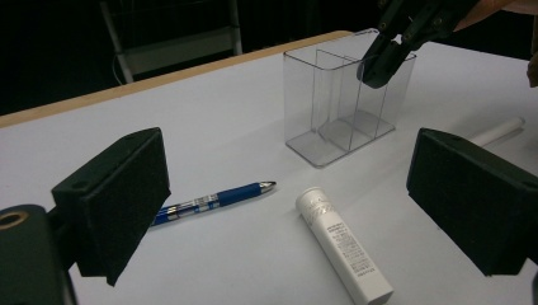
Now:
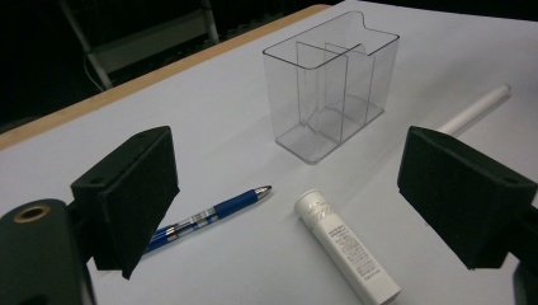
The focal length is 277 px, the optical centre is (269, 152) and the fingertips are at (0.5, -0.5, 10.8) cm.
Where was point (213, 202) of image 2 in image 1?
[217, 190]
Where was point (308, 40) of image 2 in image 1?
[328, 49]
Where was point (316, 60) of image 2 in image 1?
[334, 64]
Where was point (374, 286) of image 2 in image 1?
[367, 284]
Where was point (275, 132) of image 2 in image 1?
[286, 136]
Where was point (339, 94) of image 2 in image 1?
[351, 109]
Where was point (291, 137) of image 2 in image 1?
[301, 142]
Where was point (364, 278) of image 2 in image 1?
[357, 275]
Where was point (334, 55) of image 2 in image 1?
[352, 61]
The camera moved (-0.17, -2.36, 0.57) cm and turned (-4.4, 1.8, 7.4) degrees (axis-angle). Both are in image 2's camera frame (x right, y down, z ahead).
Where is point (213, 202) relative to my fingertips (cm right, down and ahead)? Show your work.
Match in image 1: (217, 190)
Lens distortion: small
With the camera's turn undone = (217, 190) rotated by (4.4, -1.8, -7.4) degrees = (212, 176)
Parallax in y = 176 - 202 = -26 px
Pixels from centre = 176 - 152 = 24 px
Depth = (focal length * move down - pixels from centre * move ahead) / parallax = (277 * (-2.36) - 24 * 0.57) / (-26) = (-653.72 - 13.68) / (-26) = -667.4 / (-26) = 25.7 cm
Right of the camera = (x - centre x) * depth / focal length = (213 - 269) * 25.7 / 277 = -5.2 cm
Down from the camera = (y - centre y) * depth / focal length = (202 - 152) * 25.7 / 277 = 4.6 cm
From the fingertips = (right, down, depth) - fingertips = (-5.2, 4.6, 25.7) - (0.5, -0.5, 10.8) = (-5.7, 5.1, 14.9) cm
Between the fingers? no
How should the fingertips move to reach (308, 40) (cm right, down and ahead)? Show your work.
Match in image 1: (328, 49)
Lens distortion: small
With the camera's turn undone = (328, 49) rotated by (4.4, -1.8, -7.4) degrees = (305, 18)
Parallax in y = 18 - 40 = -22 px
Pixels from centre = 18 - 152 = -134 px
Depth = (focal length * move down - pixels from centre * move ahead) / parallax = (277 * (-2.36) - (-134) * 0.57) / (-22) = (-653.72 - (-76.38)) / (-22) = -577.34 / (-22) = 26.2 cm
Right of the camera ≈ 3.8 cm
Down from the camera ≈ -10.8 cm
From the fingertips = (right, down, depth) - fingertips = (3.8, -10.8, 26.2) - (0.5, -0.5, 10.8) = (3.3, -10.3, 15.4) cm
Between the fingers? no
